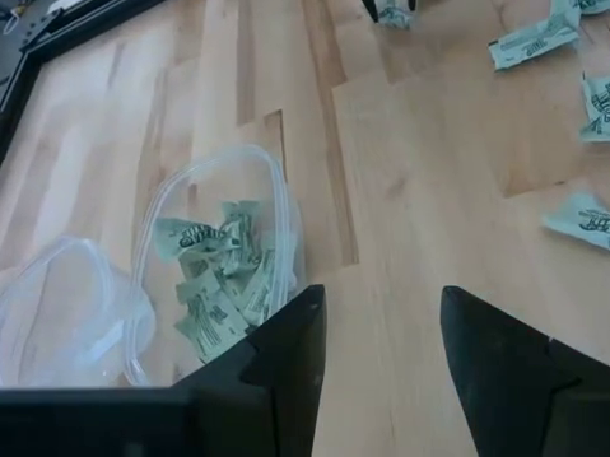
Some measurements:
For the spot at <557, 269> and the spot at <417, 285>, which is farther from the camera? the spot at <417, 285>
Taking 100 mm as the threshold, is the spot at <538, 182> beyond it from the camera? yes
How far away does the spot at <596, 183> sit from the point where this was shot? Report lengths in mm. roughly 199 mm
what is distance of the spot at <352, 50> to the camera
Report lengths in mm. roughly 335 mm
